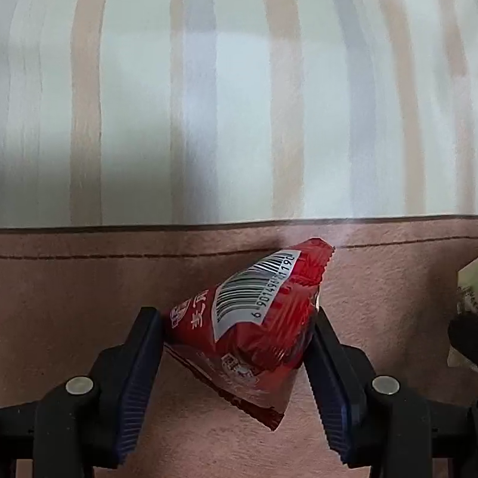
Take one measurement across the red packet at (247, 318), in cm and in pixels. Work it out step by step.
Physical size ≈ 3.5 cm
Edge pixels: (189, 299), (308, 338)
Size in the image = √((308 - 189)² + (338 - 299)²) = 125 px
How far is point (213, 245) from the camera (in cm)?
13.8
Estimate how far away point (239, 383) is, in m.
0.096
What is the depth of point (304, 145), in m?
0.139
